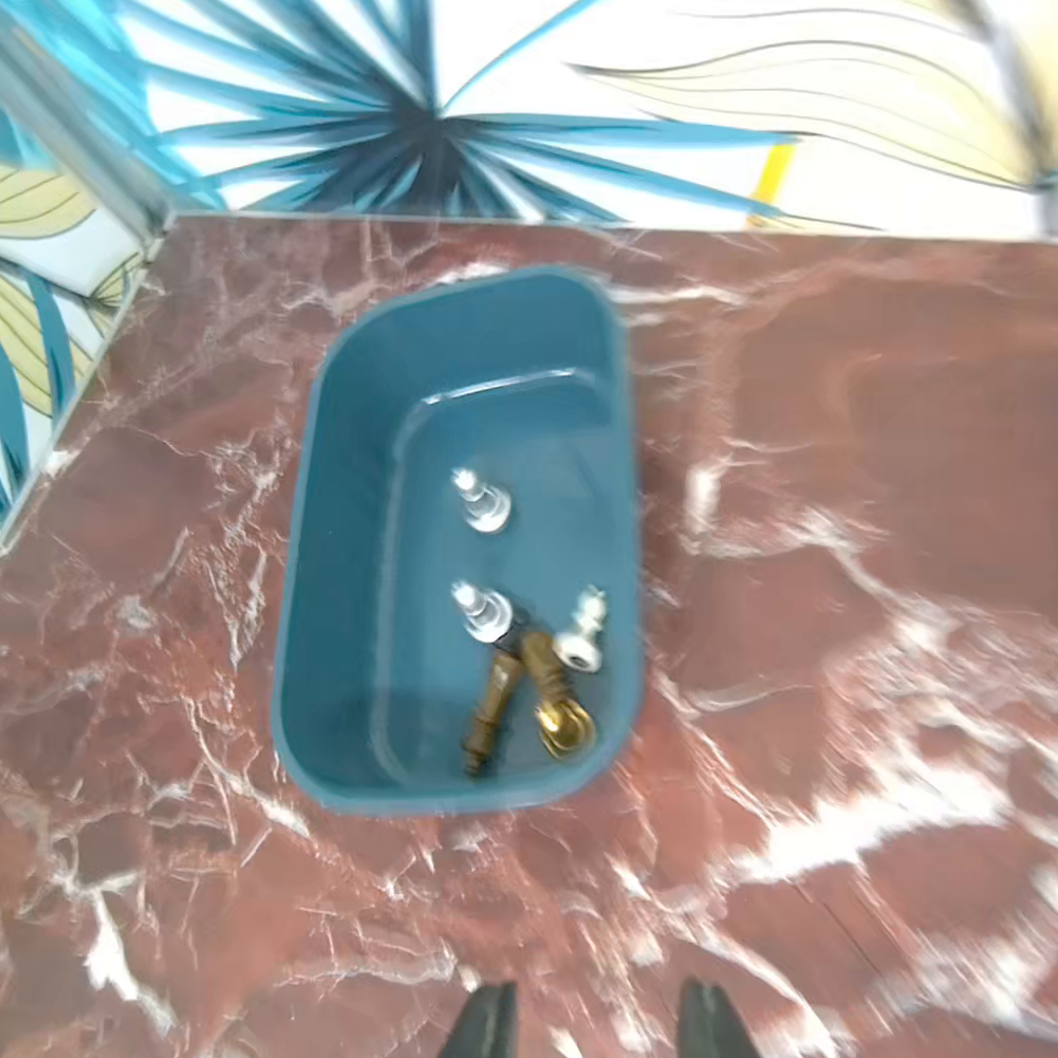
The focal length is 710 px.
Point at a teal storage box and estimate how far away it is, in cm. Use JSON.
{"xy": [319, 516], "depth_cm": 35.5}
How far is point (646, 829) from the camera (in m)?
0.321
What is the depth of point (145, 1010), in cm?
35.2
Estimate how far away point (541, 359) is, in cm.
40.1
